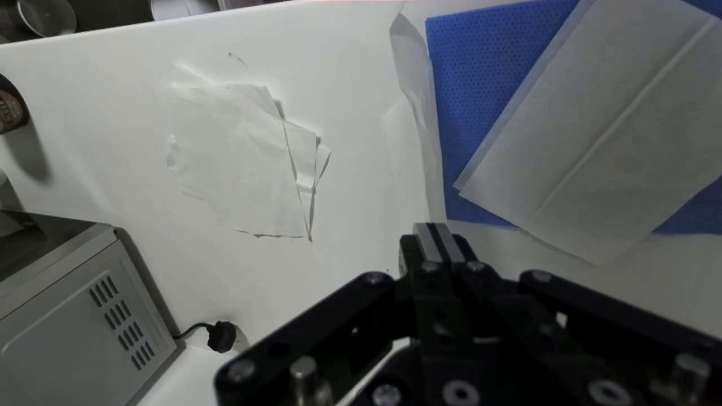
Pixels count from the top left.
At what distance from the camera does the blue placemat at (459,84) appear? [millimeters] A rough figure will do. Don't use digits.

Three hundred twenty millimetres

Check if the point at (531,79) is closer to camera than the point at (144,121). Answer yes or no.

Yes

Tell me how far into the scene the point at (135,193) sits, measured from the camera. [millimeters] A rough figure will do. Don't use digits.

Five hundred seventy-three millimetres

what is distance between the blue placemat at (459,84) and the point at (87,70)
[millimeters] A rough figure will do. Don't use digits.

Four hundred fifty-three millimetres

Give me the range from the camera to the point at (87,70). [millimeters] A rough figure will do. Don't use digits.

Four hundred seventy-nine millimetres

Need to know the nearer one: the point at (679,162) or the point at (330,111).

The point at (679,162)

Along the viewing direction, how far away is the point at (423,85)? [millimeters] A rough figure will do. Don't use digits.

Three hundred thirteen millimetres

